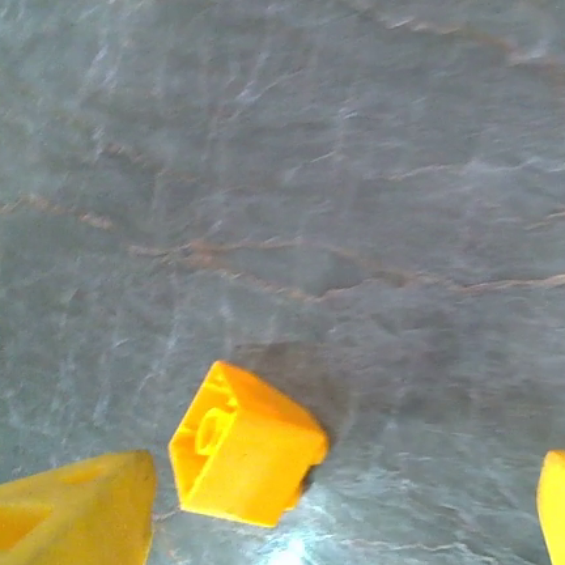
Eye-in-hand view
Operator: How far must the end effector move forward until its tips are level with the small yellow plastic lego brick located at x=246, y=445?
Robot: 3.4 centimetres
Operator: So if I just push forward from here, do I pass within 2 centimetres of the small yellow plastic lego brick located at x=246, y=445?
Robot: no
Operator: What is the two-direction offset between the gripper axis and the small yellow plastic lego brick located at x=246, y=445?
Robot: 2.7 centimetres left, 2.5 centimetres down
